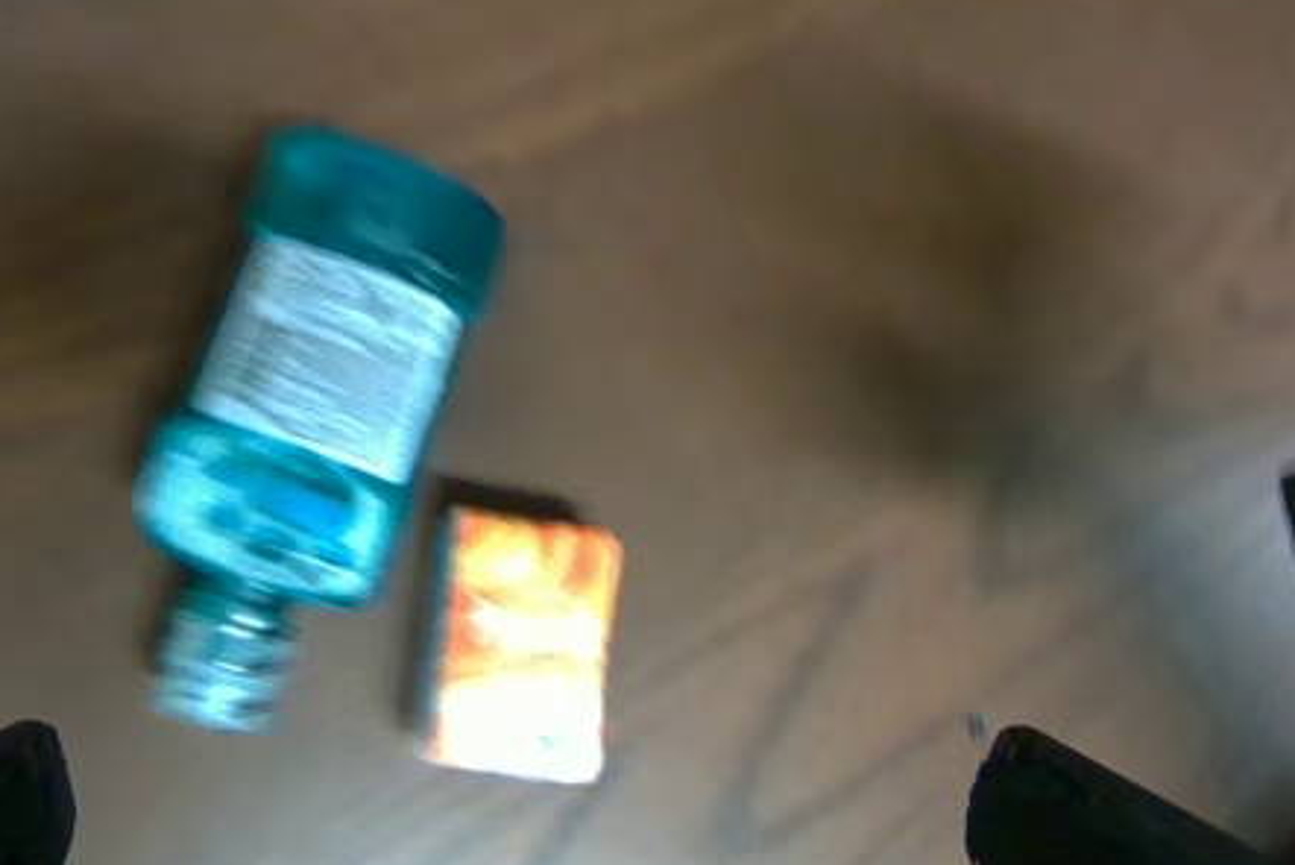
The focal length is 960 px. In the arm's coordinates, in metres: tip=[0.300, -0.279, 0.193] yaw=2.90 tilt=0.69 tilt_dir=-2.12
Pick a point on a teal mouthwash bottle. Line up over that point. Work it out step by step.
Teal mouthwash bottle: at (276, 482)
Spot straight below the gripper: (346, 679)
Gap right in the image ≈ -0.024 m
Gap up in the image ≈ 0.054 m
Image right, in the arm's axes = (cos(yaw), sin(yaw)) = (cos(2.90), sin(2.90)) = (-0.971, 0.239)
Image up, in the arm's axes = (-sin(yaw), cos(yaw)) = (-0.239, -0.971)
Move = gap right · image right + gap up · image up = -0.024 · (-0.971, 0.239) + 0.054 · (-0.239, -0.971) = (0.010, -0.058) m
Goal = tip + move = (0.300, -0.279) + (0.010, -0.058) = (0.310, -0.337) m
Distance to move = √(0.010² + (-0.058)²) = 0.059 m
Lined up to begin with (within 0.02 m)? 0.059 ≥ 0.02, so no
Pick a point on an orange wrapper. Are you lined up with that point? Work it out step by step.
Orange wrapper: at (528, 570)
Spot straight below the gripper: (346, 679)
Gap right in the image ≈ 0.049 m
Gap up in the image ≈ 0.033 m
Image right, in the arm's axes = (cos(yaw), sin(yaw)) = (cos(2.90), sin(2.90)) = (-0.971, 0.239)
Image up, in the arm's axes = (-sin(yaw), cos(yaw)) = (-0.239, -0.971)
Move = gap right · image right + gap up · image up = 0.049 · (-0.971, 0.239) + 0.033 · (-0.239, -0.971) = (-0.055, -0.020) m
Goal = tip + move = (0.300, -0.279) + (-0.055, -0.020) = (0.245, -0.299) m
Distance to move = √((-0.055)² + (-0.020)²) = 0.059 m
Lined up (within 0.02 m)? 0.059 ≥ 0.02, so no
